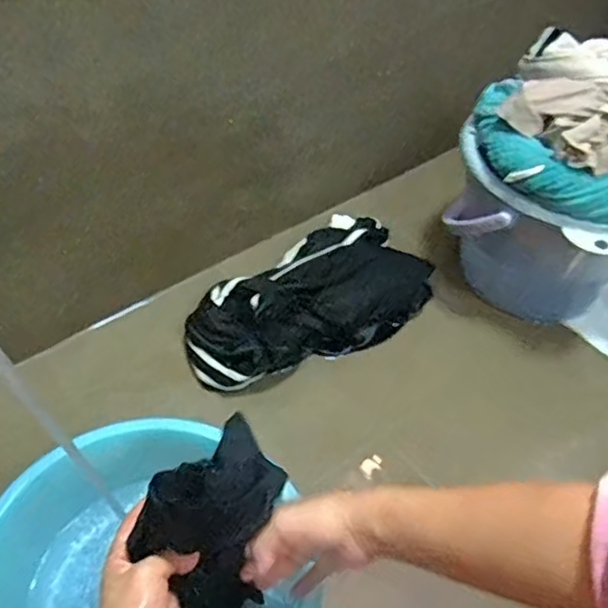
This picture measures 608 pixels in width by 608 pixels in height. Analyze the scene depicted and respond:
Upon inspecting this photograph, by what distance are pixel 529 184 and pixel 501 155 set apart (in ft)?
0.172

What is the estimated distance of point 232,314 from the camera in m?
0.906

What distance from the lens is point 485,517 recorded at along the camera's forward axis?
0.432 meters

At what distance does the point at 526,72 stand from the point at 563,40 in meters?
0.051

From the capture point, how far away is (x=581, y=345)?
98.5 cm

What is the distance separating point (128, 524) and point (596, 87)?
70.6 centimetres

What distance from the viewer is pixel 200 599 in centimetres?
64.4

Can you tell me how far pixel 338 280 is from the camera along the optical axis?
973mm

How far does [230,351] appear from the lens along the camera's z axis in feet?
2.927

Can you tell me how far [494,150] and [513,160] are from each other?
0.102 ft

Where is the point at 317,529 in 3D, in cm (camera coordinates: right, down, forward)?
(0.9, 17.6, 48.5)

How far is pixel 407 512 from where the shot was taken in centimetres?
45.9

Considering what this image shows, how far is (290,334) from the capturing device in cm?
92.4

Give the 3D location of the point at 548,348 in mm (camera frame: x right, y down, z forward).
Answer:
(368, 73, 994)

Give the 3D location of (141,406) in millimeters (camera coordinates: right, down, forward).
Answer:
(-239, 153, 923)

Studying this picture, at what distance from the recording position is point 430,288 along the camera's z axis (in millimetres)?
1002

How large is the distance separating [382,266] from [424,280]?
0.068m
